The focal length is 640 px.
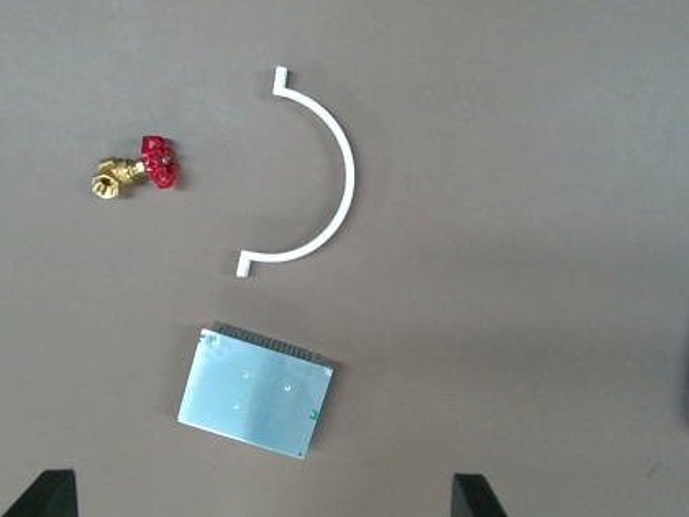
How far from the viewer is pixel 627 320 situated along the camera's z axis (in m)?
0.636

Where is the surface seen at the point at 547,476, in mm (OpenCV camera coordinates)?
(207, 224, 659)

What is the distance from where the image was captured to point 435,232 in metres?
0.620

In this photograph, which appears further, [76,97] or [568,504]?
[568,504]

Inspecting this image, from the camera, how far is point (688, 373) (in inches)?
25.39

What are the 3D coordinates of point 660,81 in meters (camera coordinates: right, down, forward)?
(0.289, -0.163, 0.602)

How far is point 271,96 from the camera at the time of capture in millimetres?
598

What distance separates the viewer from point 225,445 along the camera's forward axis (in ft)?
2.128

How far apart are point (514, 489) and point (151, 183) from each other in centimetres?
48.0

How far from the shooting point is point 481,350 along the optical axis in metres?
0.638

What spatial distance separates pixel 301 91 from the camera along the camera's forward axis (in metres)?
0.598

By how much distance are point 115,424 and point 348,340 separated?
25.8 centimetres

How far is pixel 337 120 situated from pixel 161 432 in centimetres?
36.2

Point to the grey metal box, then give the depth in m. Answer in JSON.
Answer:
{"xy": [256, 391], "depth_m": 0.604}

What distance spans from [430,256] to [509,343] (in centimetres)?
11.8

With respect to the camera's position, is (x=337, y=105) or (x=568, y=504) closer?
(x=337, y=105)

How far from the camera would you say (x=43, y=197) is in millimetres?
608
